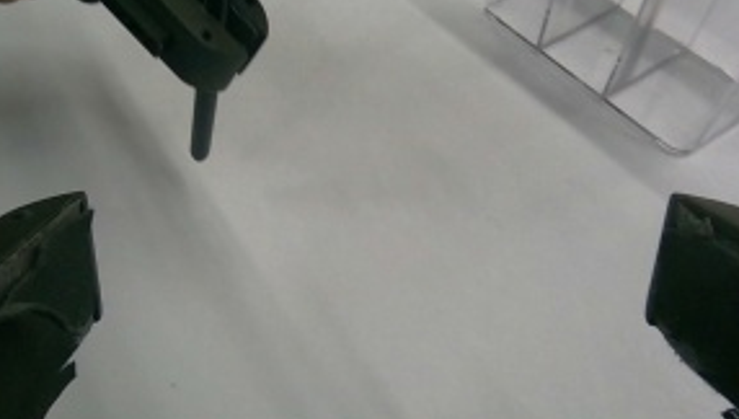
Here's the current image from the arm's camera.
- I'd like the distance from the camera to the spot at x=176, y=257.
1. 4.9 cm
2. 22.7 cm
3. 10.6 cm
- 2
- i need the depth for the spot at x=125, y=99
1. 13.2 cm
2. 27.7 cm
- 2
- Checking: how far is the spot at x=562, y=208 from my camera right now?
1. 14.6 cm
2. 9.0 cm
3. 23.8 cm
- 3
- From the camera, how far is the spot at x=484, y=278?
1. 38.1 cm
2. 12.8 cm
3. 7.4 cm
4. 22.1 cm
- 4
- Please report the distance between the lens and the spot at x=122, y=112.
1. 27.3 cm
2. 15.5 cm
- 1
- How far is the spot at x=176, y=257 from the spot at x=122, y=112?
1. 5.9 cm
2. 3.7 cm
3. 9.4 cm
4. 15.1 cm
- 3
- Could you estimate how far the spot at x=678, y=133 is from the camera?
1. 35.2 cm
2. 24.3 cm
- 2
